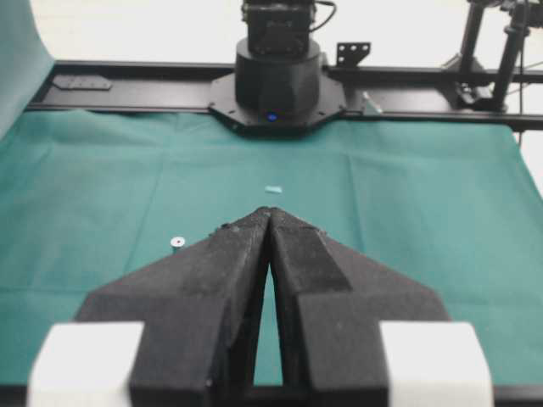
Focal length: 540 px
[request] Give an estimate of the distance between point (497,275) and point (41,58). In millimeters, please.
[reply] About 680 mm.
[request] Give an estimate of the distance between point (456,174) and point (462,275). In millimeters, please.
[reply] About 183 mm.
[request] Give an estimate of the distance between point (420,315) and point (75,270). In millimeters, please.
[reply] About 480 mm.
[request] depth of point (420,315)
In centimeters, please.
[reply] About 6.1 cm.
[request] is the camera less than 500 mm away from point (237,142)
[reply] Nope.
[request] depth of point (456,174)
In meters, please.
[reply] About 0.661 m.
